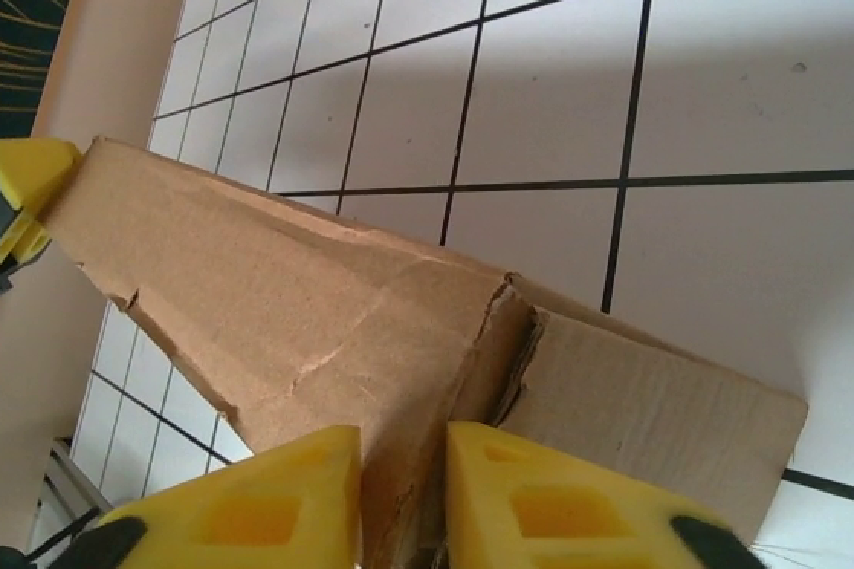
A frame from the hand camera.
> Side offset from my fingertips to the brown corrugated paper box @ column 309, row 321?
left 1.8 cm
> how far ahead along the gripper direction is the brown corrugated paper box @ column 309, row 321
3.1 cm
